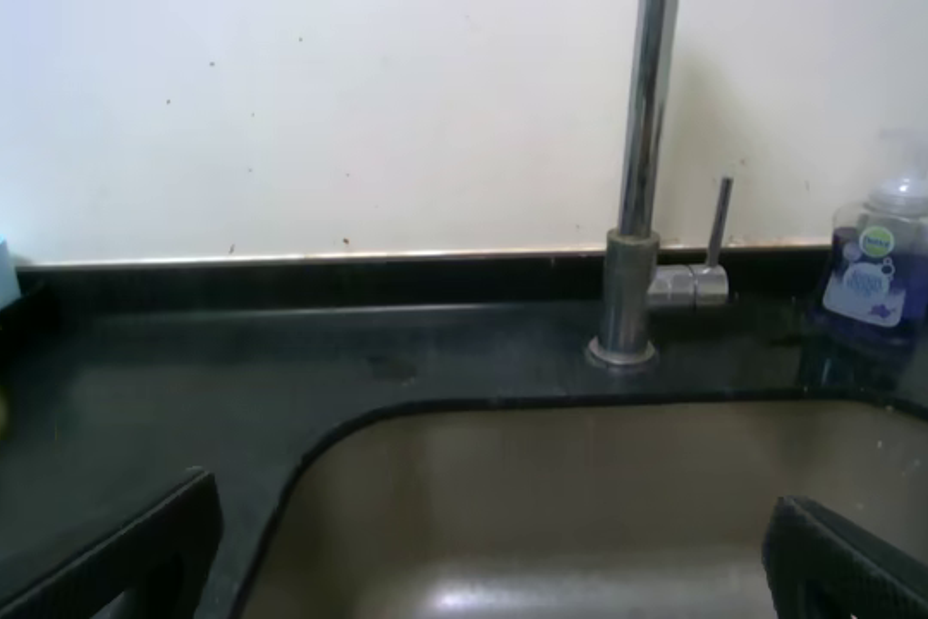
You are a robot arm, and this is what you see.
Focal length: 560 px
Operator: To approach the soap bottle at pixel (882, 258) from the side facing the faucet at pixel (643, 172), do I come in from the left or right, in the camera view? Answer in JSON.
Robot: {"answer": "left"}
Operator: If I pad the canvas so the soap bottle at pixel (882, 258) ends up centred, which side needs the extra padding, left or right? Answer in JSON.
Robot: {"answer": "right"}
